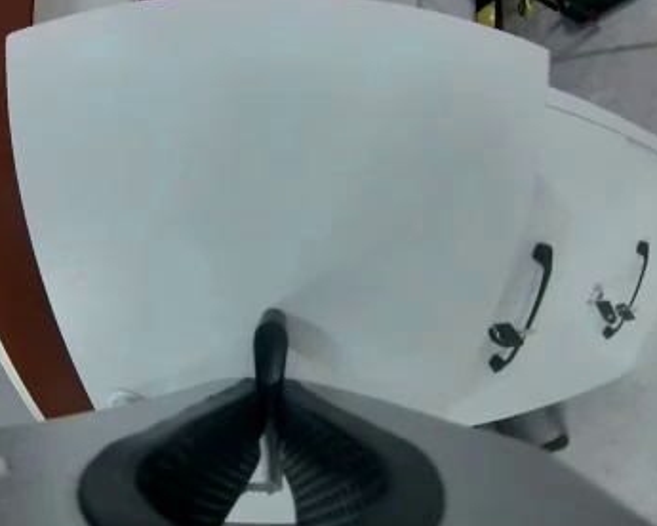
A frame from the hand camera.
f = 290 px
In the depth comparison of the spot at pixel x=48, y=414 and the spot at pixel x=151, y=408, the closer one is the spot at pixel x=151, y=408.
Between the spot at pixel x=532, y=321 and the spot at pixel x=185, y=414, the nearer to the camera turns out to be the spot at pixel x=185, y=414.
Looking through the camera, the spot at pixel x=90, y=8 is about 3.7 inches away.
Straight-line distance, the spot at pixel x=532, y=309 to the spot at pixel x=90, y=8: 13.9 inches.
Of the spot at pixel x=103, y=4 and the spot at pixel x=532, y=309, the shallower in depth is the spot at pixel x=103, y=4.
Going straight from the spot at pixel x=151, y=408 to the spot at pixel x=103, y=4 covers 8.2 inches.
